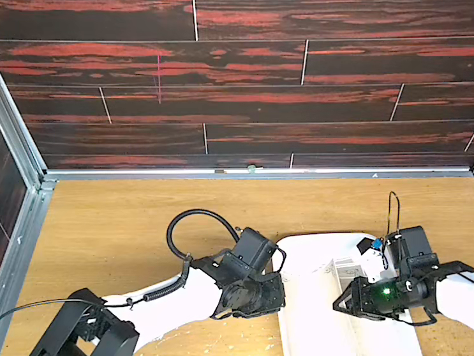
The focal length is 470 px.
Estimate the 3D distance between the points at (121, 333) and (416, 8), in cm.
82.0
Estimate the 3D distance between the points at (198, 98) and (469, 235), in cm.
71.4
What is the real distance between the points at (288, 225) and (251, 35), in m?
0.433
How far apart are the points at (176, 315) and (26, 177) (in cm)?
83.6
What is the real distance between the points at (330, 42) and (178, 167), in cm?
51.9
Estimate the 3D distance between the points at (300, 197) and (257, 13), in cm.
44.6
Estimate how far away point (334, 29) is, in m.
0.934
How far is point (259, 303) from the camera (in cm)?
79.9
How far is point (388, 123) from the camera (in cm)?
112.9
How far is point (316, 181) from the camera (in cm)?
121.9
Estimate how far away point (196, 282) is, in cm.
63.5
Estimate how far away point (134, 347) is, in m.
0.496
